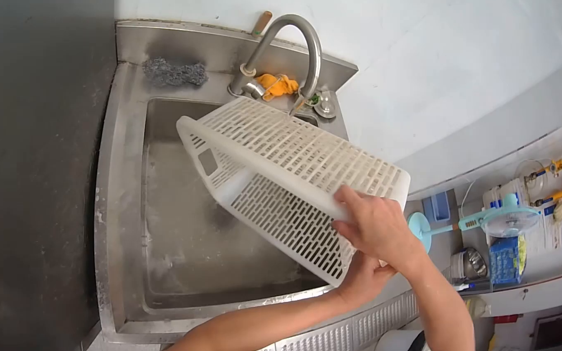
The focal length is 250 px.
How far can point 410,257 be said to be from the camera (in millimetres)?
259

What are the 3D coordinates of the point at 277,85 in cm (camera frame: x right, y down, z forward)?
(-0.6, -26.3, 71.3)

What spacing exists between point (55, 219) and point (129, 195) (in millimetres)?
229

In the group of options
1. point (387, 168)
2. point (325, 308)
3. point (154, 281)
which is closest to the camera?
point (325, 308)

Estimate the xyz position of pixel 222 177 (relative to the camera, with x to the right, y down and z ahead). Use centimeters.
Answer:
(-17.1, 0.6, 72.8)

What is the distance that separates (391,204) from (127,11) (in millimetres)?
661

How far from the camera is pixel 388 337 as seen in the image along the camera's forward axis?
161.5cm

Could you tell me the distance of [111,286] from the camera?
0.384 metres

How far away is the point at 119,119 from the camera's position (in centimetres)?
50.7

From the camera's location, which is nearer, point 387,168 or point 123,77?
point 387,168

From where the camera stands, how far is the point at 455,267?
2426mm

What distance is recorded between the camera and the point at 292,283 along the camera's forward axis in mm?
815

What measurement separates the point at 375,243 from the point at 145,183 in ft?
2.291

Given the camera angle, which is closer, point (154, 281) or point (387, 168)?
point (387, 168)

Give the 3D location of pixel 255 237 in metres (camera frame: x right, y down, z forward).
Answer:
(-0.083, 0.204, 0.819)

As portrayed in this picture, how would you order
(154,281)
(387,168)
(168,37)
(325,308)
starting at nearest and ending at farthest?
1. (325,308)
2. (387,168)
3. (168,37)
4. (154,281)

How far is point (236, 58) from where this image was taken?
633 mm

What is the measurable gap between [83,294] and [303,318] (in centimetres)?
40.0

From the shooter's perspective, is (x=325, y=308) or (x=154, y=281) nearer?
(x=325, y=308)

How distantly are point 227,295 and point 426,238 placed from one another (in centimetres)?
228.2

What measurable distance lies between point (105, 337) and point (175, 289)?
301 millimetres

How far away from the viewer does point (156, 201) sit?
71.2 centimetres

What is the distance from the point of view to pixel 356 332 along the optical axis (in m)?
1.568
